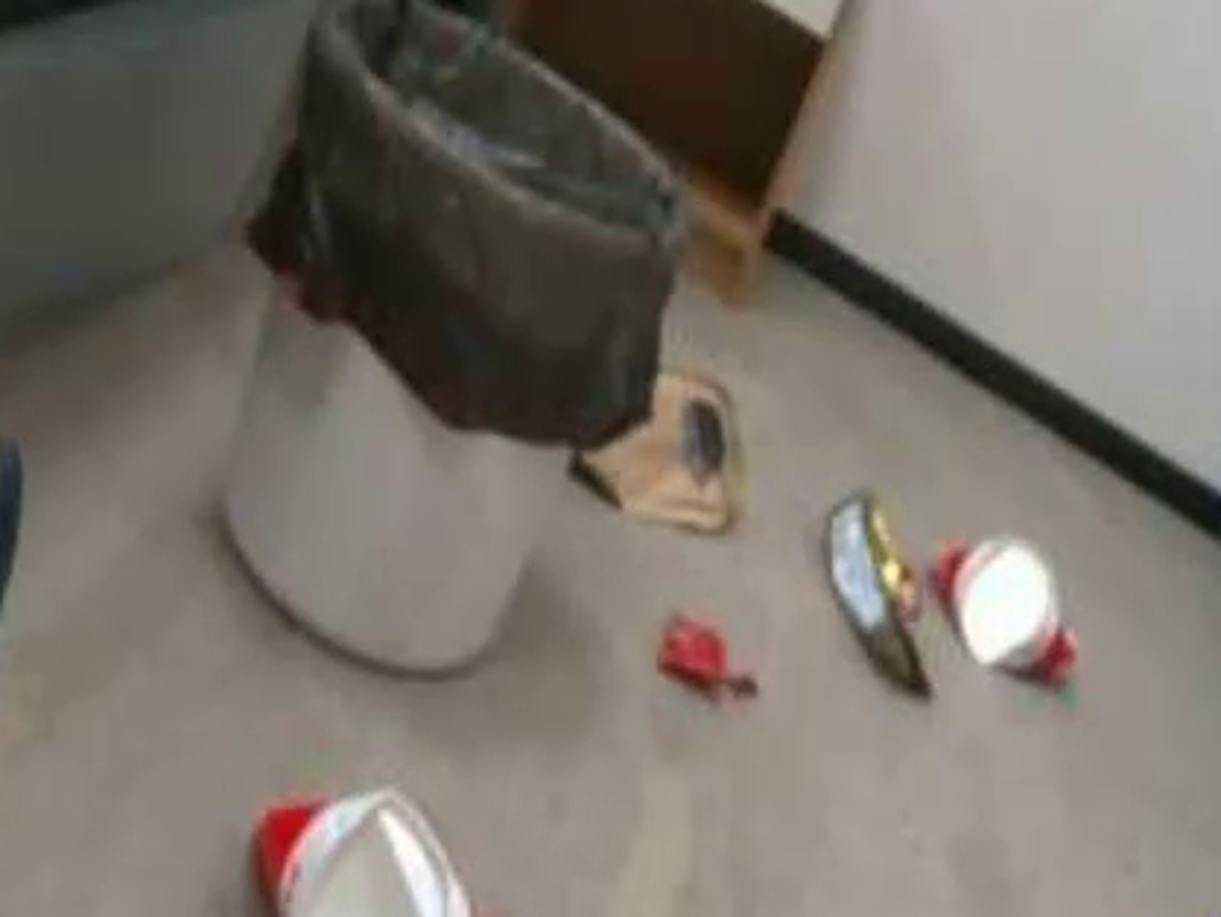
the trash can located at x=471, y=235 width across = 22.9 cm
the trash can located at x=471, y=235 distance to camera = 78.1 cm
